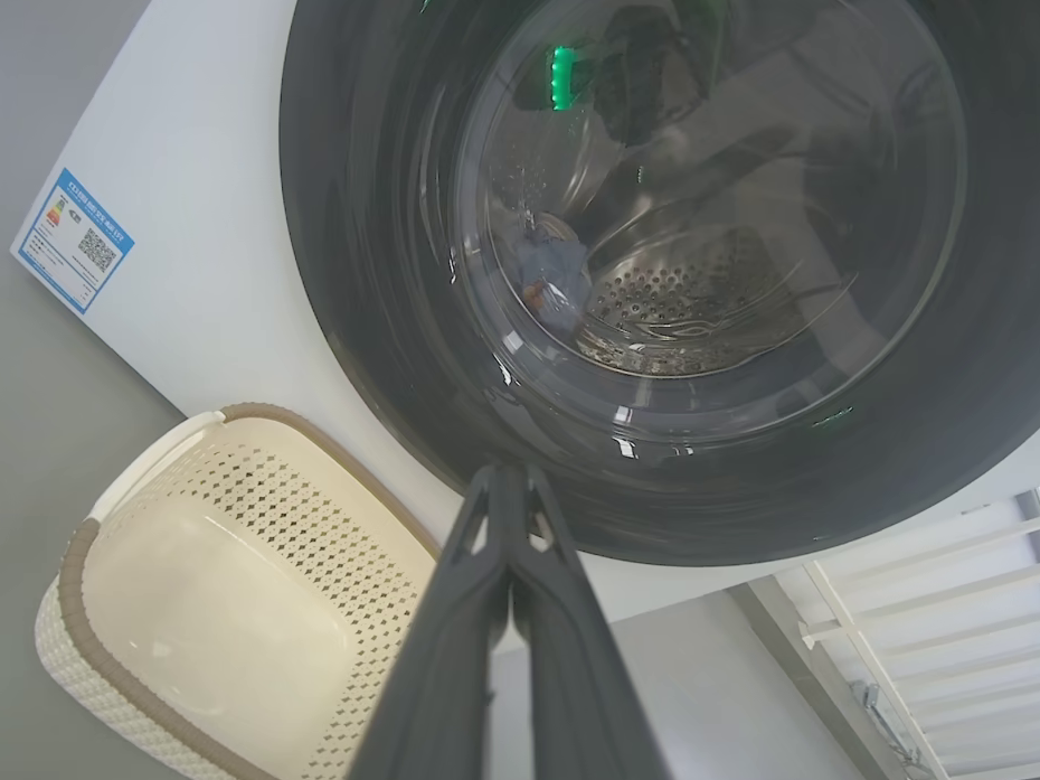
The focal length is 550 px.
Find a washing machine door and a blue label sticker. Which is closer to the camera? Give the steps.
Washing machine door: at (715, 235), depth ≈ 35.8 cm
Blue label sticker: at (72, 241), depth ≈ 40.0 cm
Comparison: 35.8 < 40.0
Answer: washing machine door
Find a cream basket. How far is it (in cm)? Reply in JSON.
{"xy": [72, 572], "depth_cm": 25.5}
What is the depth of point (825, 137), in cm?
30.9
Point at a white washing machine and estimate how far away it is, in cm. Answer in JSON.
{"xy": [201, 235], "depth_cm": 37.6}
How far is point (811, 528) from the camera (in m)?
0.371
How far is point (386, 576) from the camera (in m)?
0.490
